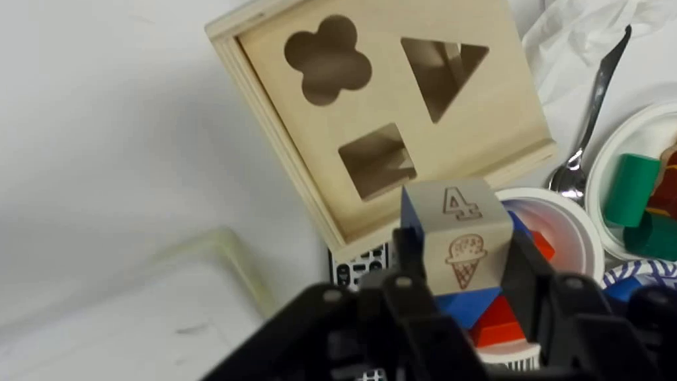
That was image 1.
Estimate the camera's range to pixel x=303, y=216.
Roughly 41.7 cm.

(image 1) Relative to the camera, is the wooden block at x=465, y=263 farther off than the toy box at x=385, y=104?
no

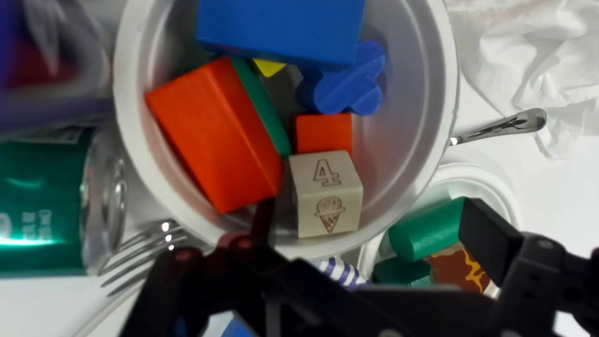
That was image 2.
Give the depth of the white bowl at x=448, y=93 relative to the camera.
It's about 17.3 cm away.

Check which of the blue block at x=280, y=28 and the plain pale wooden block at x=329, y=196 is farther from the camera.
It's the plain pale wooden block.

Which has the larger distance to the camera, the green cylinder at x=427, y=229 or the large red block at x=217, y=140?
The green cylinder is farther.

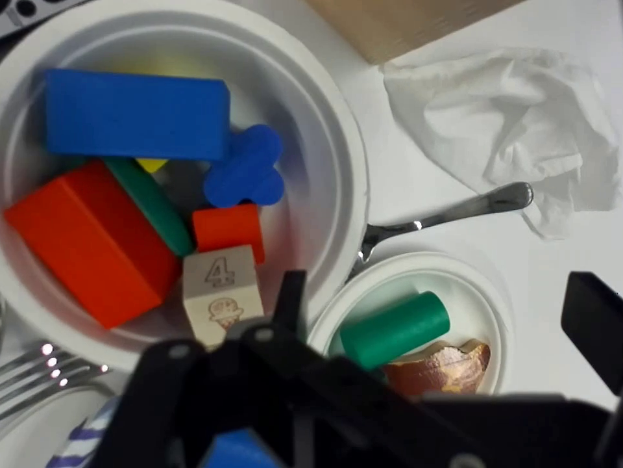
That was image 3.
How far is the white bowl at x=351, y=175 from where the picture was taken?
Looks like 21.8 cm.

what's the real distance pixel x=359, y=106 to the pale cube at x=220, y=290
It's about 14.0 cm.

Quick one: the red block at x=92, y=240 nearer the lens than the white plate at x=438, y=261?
yes

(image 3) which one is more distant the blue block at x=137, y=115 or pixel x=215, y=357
The blue block at x=137, y=115 is the farther one.

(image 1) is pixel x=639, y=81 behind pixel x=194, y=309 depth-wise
yes

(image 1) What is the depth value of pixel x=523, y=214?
Roughly 39.5 cm from the viewpoint.

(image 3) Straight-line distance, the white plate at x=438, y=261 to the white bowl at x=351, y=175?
Somewhere around 10.3 cm.

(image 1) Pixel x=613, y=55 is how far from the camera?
Somewhere near 39.3 cm.

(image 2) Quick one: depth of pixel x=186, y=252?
Maybe 10.7 cm.

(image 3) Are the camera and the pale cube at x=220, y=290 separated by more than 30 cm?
no

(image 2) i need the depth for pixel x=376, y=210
The depth is 17.9 cm.

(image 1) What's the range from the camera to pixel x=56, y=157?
39.0 cm, roughly.

